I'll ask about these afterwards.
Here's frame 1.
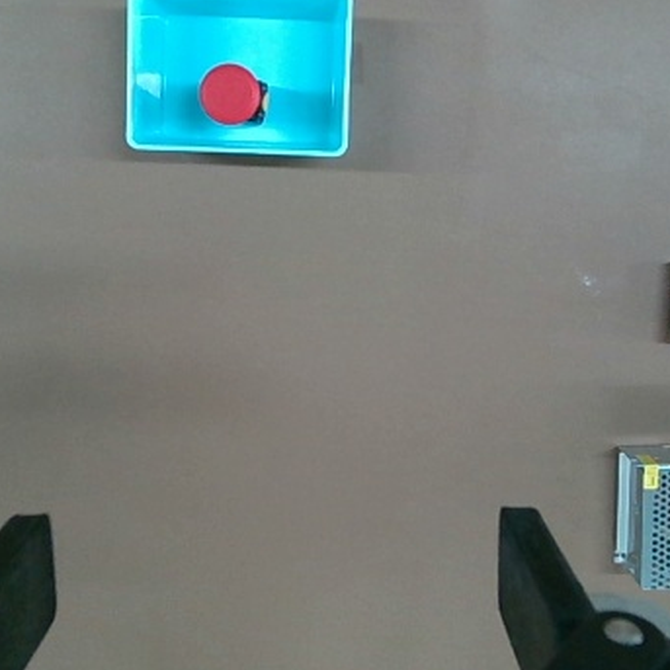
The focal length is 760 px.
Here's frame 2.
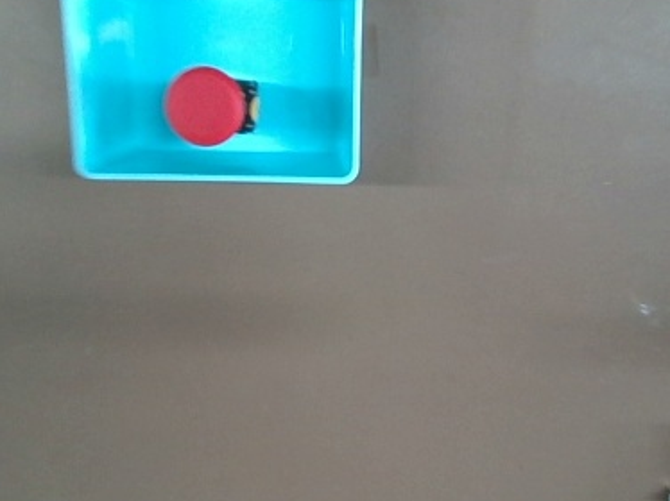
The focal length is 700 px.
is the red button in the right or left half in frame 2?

left

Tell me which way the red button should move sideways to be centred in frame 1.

right

